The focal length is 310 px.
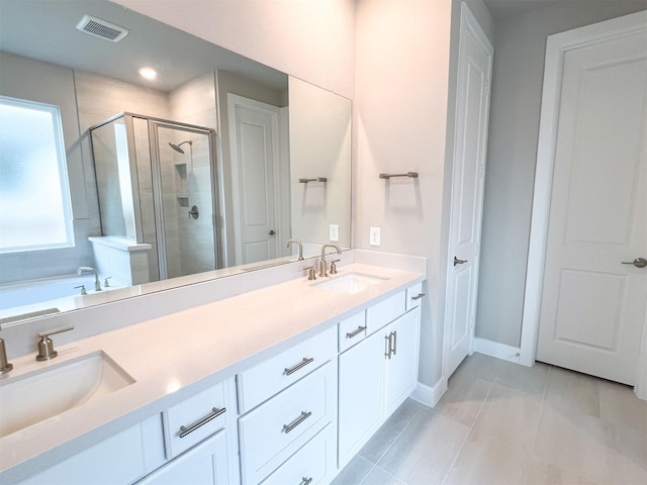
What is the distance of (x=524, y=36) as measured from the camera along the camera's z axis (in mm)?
2262

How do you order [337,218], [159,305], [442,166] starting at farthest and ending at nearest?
[337,218]
[442,166]
[159,305]

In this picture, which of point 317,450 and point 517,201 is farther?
point 517,201

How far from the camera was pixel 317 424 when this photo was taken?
1.22 metres

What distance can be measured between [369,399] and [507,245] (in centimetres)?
174

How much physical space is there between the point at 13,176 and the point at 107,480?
88 centimetres

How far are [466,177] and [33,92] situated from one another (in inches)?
86.7

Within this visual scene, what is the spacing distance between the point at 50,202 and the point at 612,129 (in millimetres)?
3049

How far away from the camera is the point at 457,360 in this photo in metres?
2.38

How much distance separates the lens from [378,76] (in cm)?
198

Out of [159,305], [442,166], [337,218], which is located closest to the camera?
[159,305]

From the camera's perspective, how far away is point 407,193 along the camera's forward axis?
1934 mm

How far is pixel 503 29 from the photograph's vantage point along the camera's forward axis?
2.33m

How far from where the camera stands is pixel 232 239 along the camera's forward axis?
155 cm

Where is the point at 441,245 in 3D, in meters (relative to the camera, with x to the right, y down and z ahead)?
(0.71, 0.02, 1.87)

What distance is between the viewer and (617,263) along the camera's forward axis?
2107 mm

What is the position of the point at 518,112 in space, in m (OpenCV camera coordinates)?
(1.46, -0.98, 2.34)

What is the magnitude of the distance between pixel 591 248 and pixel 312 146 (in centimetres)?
206

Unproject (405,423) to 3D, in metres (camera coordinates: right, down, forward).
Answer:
(0.49, 1.08, 1.86)

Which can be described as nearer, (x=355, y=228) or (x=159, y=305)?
(x=159, y=305)

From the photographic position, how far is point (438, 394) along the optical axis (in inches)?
80.7

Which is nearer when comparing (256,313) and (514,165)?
(256,313)

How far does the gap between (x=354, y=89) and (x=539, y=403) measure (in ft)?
7.88
